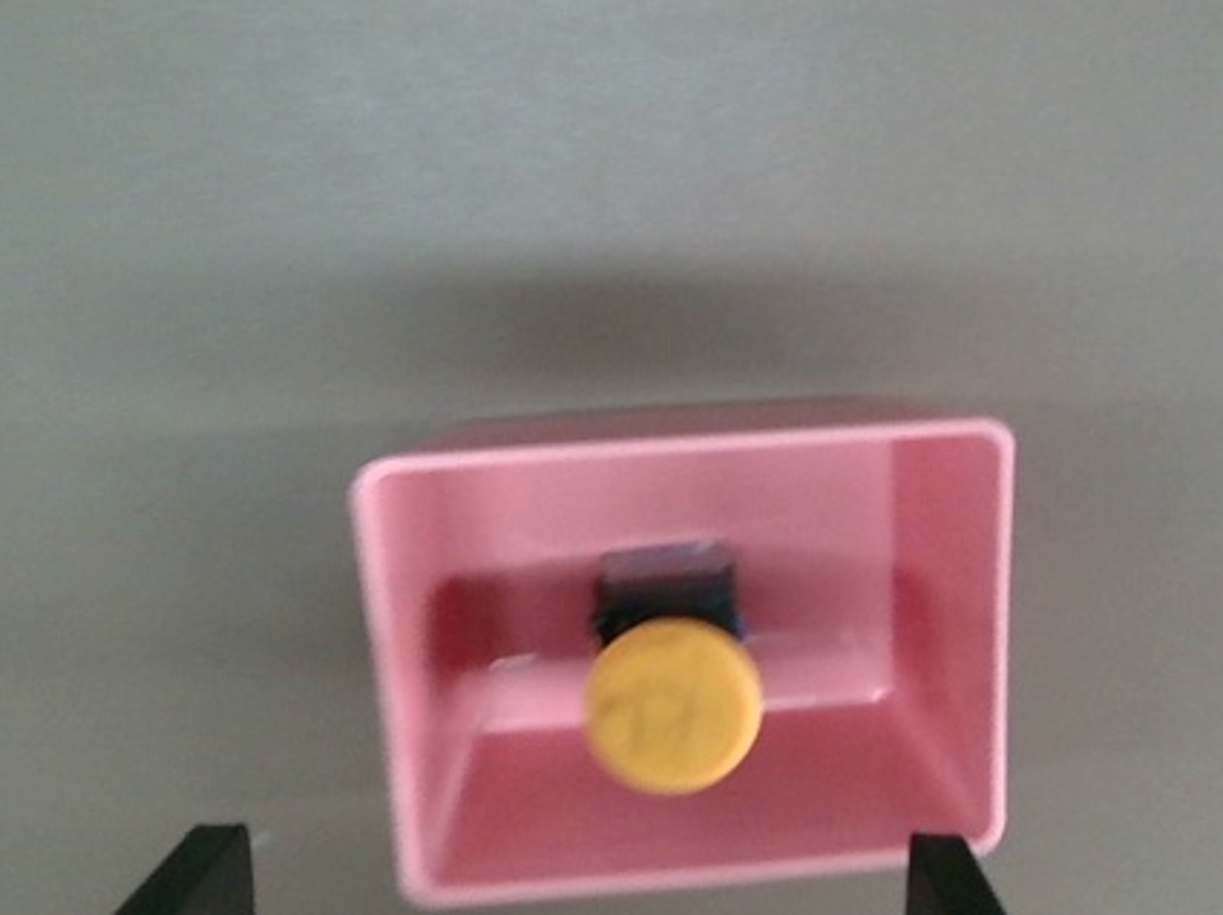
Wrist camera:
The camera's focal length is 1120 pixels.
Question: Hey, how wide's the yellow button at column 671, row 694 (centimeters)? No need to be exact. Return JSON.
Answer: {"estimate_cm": 4}

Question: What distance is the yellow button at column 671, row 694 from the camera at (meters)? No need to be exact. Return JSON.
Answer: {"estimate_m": 0.24}

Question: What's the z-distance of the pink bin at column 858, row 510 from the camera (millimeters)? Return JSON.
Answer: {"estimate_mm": 319}

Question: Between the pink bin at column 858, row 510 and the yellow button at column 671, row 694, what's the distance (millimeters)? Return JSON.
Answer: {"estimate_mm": 103}

